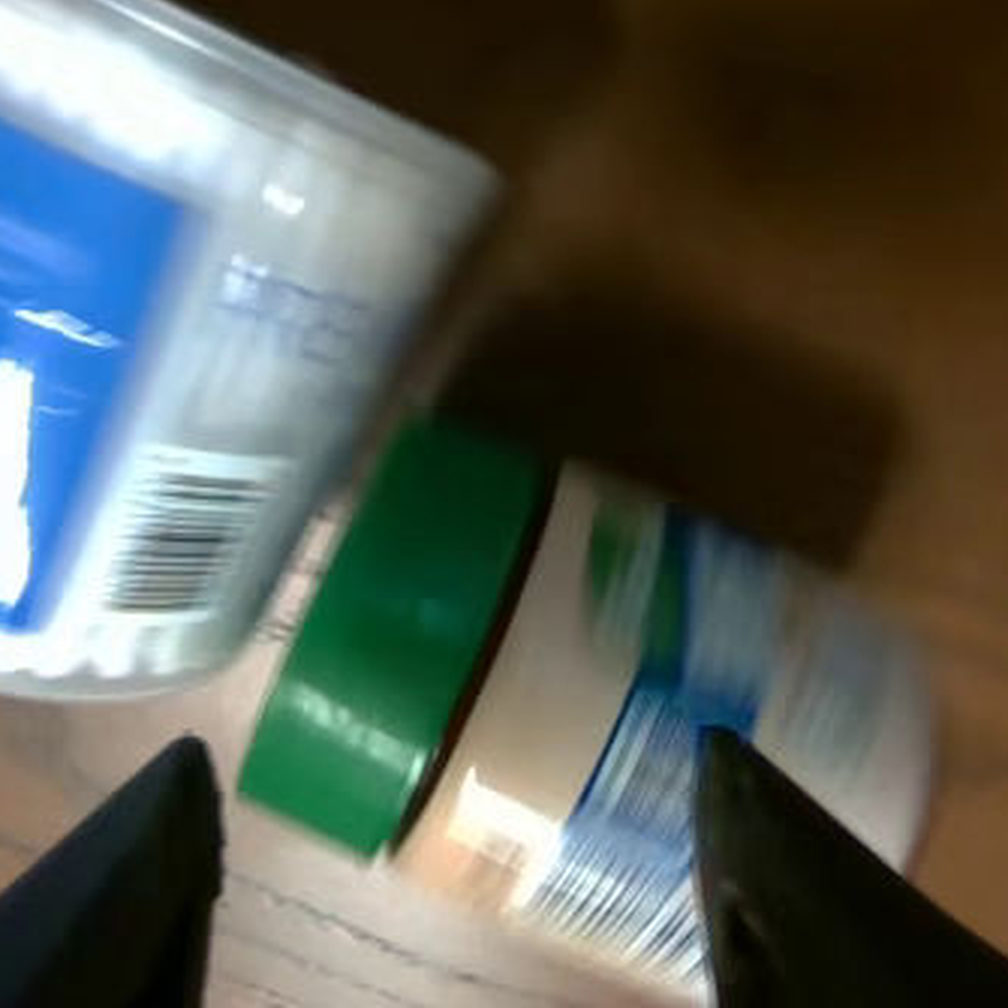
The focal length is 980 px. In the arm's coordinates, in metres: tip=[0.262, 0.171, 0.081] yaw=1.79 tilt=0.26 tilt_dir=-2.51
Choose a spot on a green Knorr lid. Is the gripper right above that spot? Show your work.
Green Knorr lid: pixel (365, 696)
Where the gripper would land: (458, 716)
Offset right in the picture ≈ -0.011 m
Offset up in the picture ≈ 0.002 m
Picture right, in the arm's axes = (cos(yaw), sin(yaw)) = (cos(1.79), sin(1.79)) = (-0.217, 0.976)
Picture up, in the arm's axes = (-sin(yaw), cos(yaw)) = (-0.976, -0.217)
Move = offset right * picture right + offset up * picture up = -0.011 * (-0.217, 0.976) + 0.002 * (-0.976, -0.217) = (0.000, -0.011) m
Goal = tip + move = (0.262, 0.171) + (0.000, -0.011) = (0.262, 0.160) m
Length of the move = sqrt(0.000^2 + (-0.011)^2) = 0.011 m
Lined up (within 0.02 m)? 0.011 < 0.02, so yes
